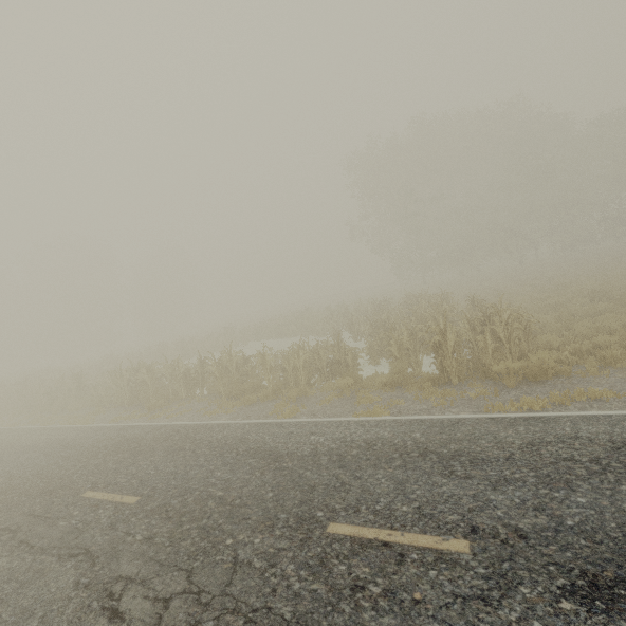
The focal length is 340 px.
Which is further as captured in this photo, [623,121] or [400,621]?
[623,121]

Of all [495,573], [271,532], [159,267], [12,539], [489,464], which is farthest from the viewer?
[159,267]

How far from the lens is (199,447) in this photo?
8453mm

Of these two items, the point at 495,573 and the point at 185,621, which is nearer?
the point at 495,573

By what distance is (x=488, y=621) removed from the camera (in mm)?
3147

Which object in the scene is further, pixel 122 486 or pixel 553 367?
pixel 553 367

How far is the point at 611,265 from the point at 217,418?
24.9 m

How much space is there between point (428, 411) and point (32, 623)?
751 centimetres

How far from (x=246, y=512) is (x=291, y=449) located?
6.38 feet

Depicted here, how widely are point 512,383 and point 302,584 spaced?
269 inches

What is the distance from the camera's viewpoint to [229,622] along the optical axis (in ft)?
12.0

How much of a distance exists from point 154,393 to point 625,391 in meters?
15.4

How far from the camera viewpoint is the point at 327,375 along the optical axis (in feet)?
43.6

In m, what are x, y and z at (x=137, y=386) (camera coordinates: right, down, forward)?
(-8.55, 3.58, 16.36)

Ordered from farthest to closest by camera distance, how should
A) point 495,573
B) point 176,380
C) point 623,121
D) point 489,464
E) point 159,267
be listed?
1. point 159,267
2. point 623,121
3. point 176,380
4. point 489,464
5. point 495,573

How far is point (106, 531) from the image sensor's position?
577 centimetres

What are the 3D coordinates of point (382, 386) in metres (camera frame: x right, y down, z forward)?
(2.08, 2.22, 10.37)

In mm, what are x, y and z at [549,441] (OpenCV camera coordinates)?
(3812, 2074, 5630)
